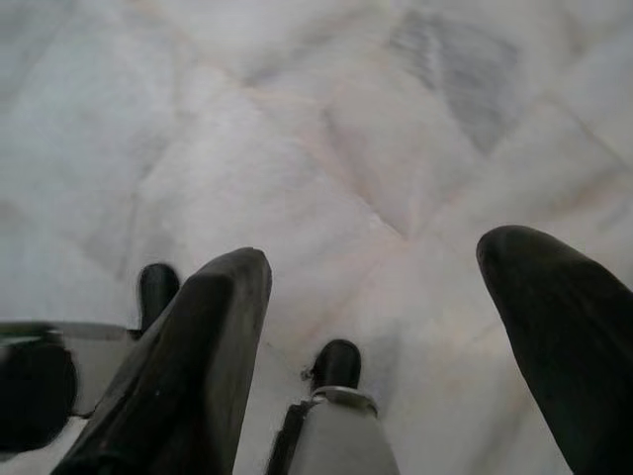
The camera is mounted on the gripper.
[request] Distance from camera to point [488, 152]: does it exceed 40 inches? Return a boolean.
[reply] false
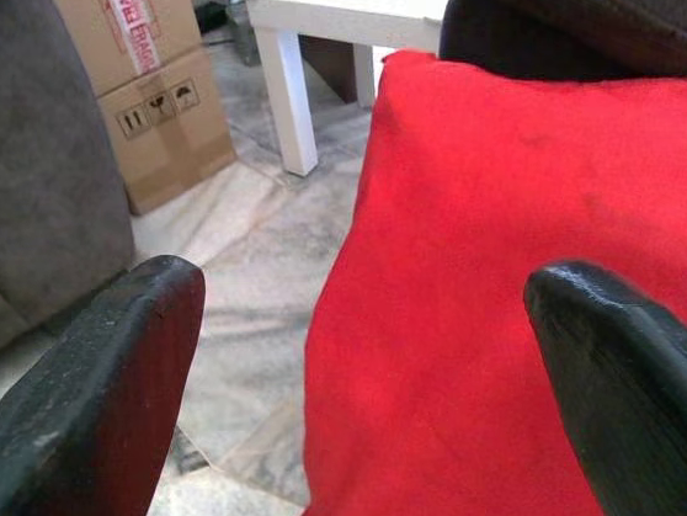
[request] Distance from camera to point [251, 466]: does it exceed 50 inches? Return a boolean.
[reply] false
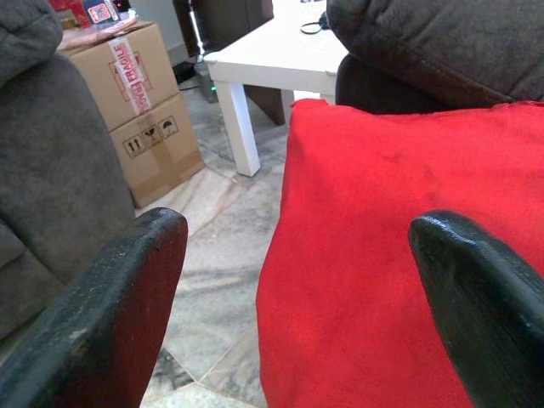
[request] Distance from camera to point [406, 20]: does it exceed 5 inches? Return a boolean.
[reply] true
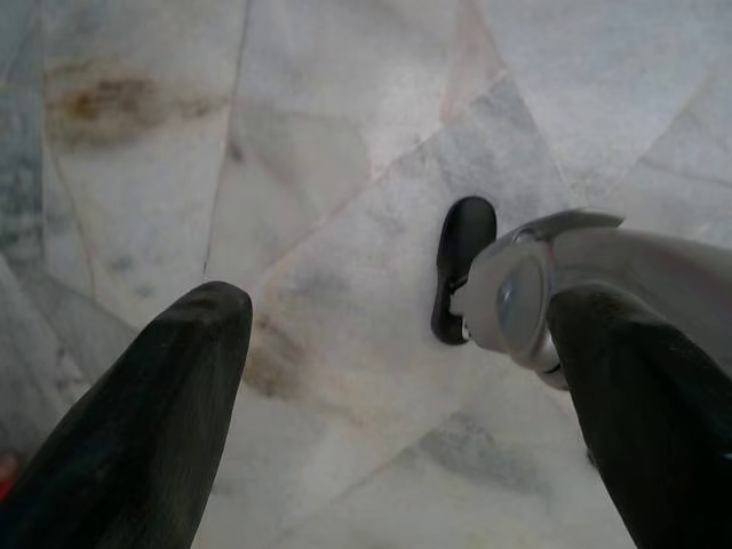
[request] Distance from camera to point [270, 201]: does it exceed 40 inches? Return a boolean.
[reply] false
